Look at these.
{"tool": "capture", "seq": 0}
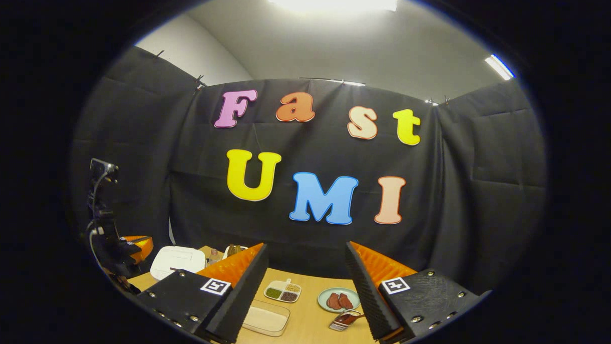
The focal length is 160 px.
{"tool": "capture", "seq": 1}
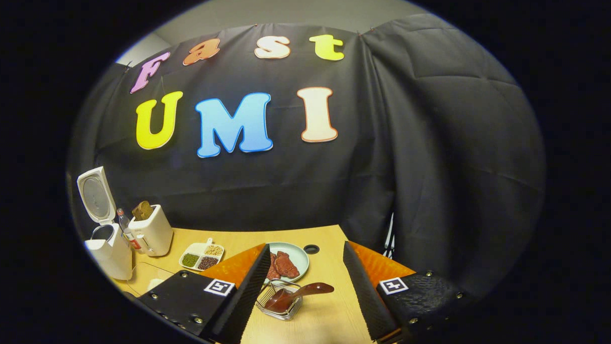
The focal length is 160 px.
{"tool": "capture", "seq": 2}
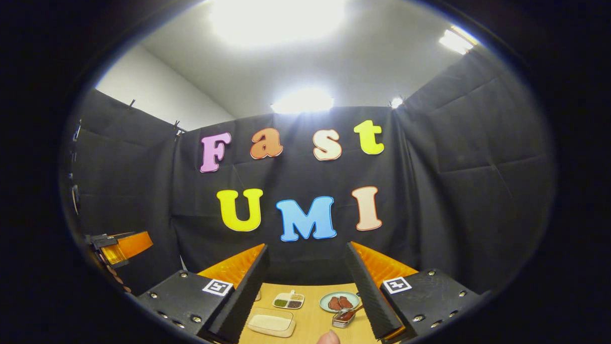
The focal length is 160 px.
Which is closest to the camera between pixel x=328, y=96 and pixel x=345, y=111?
pixel x=345, y=111
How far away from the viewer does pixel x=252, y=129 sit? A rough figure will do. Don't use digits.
one thousand ninety millimetres
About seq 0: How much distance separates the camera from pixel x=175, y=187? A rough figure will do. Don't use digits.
eight hundred forty-seven millimetres
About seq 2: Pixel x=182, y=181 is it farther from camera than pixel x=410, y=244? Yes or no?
yes
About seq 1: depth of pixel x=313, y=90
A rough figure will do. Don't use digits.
six hundred fifty-one millimetres
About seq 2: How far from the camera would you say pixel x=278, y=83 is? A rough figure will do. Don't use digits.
two thousand three hundred forty-nine millimetres
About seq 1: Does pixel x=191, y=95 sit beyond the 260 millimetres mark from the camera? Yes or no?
yes
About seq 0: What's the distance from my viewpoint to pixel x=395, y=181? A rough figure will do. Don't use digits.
seven hundred ninety-nine millimetres
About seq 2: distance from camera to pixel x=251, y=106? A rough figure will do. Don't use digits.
two thousand nine hundred seven millimetres
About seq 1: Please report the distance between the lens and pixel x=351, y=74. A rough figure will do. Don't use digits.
six hundred fifty-nine millimetres
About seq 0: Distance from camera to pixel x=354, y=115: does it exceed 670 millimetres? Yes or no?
yes
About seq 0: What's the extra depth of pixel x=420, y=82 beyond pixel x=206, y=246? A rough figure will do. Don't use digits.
nine hundred eighty-nine millimetres
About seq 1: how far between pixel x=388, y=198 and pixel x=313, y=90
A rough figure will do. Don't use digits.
six hundred sixty millimetres
